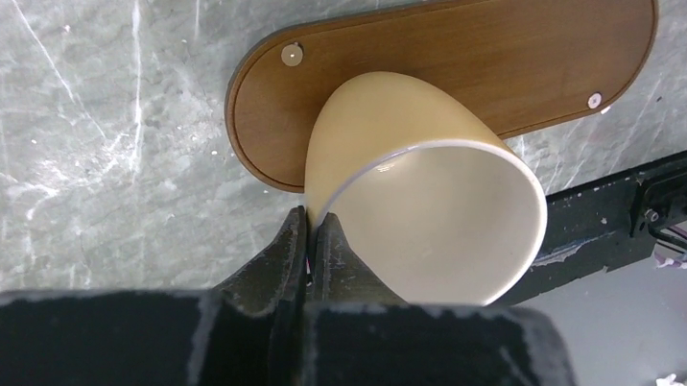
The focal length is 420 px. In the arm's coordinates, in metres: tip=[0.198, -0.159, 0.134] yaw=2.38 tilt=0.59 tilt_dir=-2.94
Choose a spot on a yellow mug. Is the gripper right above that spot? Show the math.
Yellow mug: pixel (428, 188)
Going straight down, the gripper lands at: (263, 134)
Error right in the picture ≈ 0.063 m
Error up in the picture ≈ -0.009 m
Picture right, in the arm's axes = (cos(yaw), sin(yaw)) = (cos(2.38), sin(2.38)) = (-0.724, 0.690)
Picture up, in the arm's axes = (-sin(yaw), cos(yaw)) = (-0.690, -0.724)
Move = error right · picture right + error up · picture up = 0.063 · (-0.724, 0.690) + (-0.009) · (-0.690, -0.724) = (-0.039, 0.050) m
Goal = tip + move = (0.198, -0.159) + (-0.039, 0.050) = (0.159, -0.109) m
Length of the move = √((-0.039)² + 0.050²) = 0.063 m
Lined up (within 0.02 m)? 0.063 ≥ 0.02, so no
